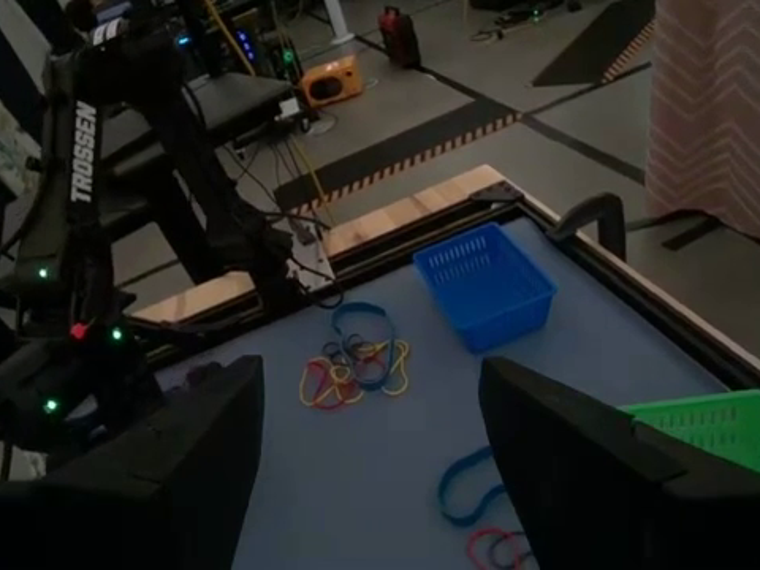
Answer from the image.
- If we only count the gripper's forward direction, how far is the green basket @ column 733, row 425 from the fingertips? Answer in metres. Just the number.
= 0.232
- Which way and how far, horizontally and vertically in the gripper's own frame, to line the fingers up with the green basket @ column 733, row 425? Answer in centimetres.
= right: 29.8 / down: 17.9
